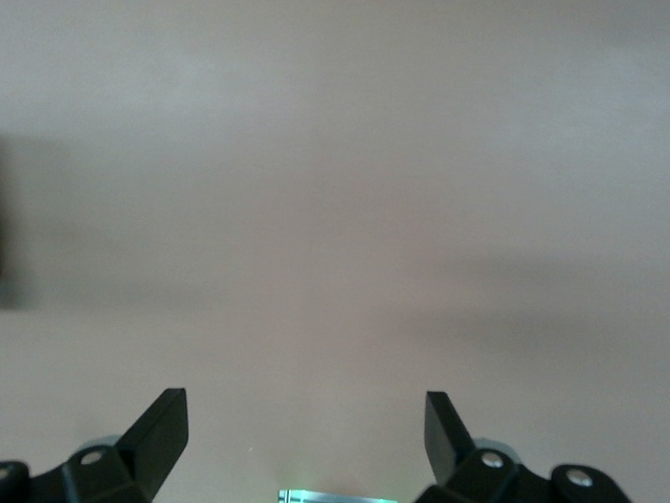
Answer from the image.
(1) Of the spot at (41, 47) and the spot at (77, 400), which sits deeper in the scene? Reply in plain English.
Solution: Seen from the camera, of the spot at (41, 47) and the spot at (77, 400) the further one is the spot at (77, 400).
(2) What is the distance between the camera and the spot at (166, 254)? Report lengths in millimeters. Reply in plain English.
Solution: The photo places the spot at (166, 254) at a depth of 572 mm.
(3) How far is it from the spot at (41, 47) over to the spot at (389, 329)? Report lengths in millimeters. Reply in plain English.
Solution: In the real scene, the spot at (41, 47) and the spot at (389, 329) are separated by 592 mm, point to point.
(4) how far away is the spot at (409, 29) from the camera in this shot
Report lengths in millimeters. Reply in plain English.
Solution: Measured from the camera, the spot at (409, 29) is 492 mm away.
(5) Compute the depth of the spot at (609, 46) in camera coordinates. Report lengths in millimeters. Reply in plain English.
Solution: The distance from the camera to the spot at (609, 46) is 488 mm.
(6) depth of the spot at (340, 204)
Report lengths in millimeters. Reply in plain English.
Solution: The spot at (340, 204) has a depth from the camera of 546 mm.
